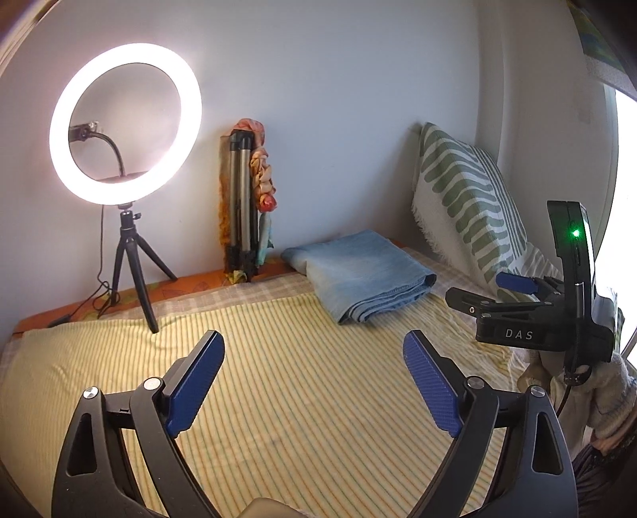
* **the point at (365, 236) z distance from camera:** 602 mm
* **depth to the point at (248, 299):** 418 mm
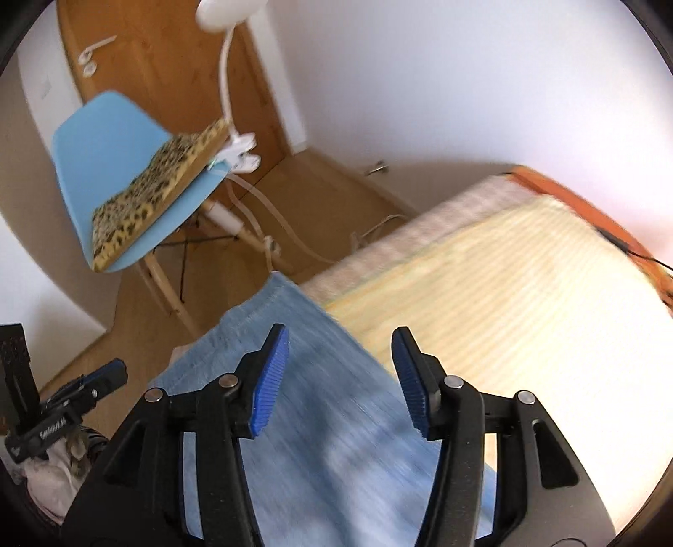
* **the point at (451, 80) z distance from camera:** 343 mm
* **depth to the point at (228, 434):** 53 mm
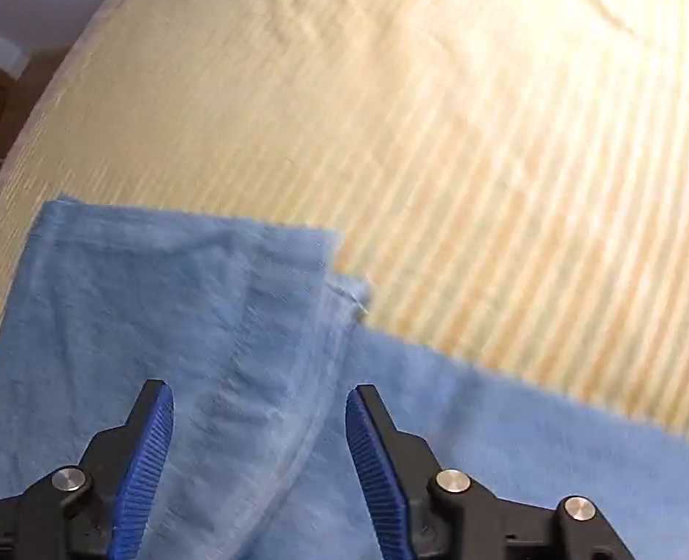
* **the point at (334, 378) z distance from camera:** 173 mm
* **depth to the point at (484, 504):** 68 mm
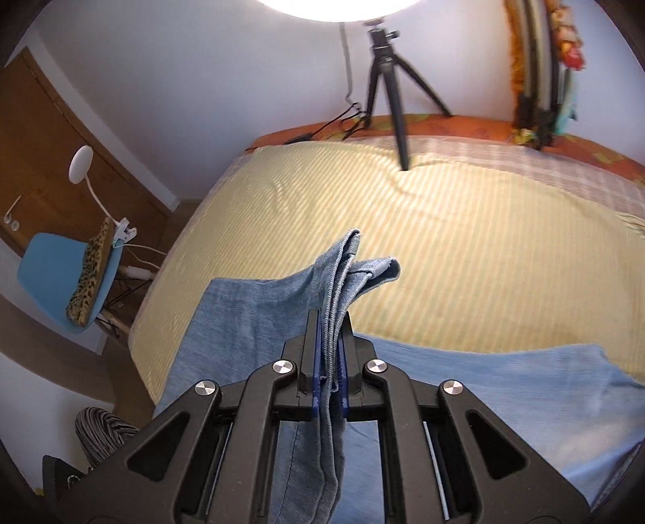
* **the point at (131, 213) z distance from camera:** 1080 mm
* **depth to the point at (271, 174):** 428 mm
